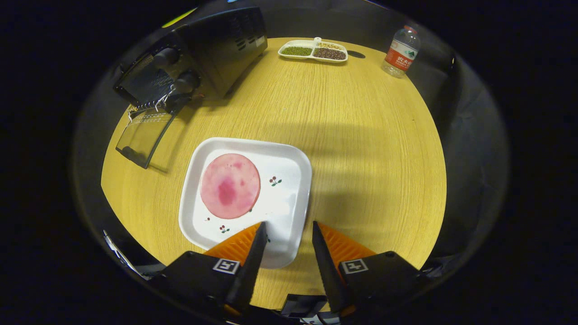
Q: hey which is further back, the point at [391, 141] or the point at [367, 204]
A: The point at [391, 141]
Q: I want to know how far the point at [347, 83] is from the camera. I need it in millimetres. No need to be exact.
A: 200 mm
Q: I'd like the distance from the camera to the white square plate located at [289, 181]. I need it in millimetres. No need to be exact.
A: 153 mm
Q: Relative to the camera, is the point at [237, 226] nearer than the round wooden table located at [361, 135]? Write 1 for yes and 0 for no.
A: 1
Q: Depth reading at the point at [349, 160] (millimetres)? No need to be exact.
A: 153 mm
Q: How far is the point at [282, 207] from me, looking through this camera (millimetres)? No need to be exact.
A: 144 mm
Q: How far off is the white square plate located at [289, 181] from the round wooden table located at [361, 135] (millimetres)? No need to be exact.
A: 108 mm
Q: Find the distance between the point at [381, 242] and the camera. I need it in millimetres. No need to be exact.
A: 115 mm
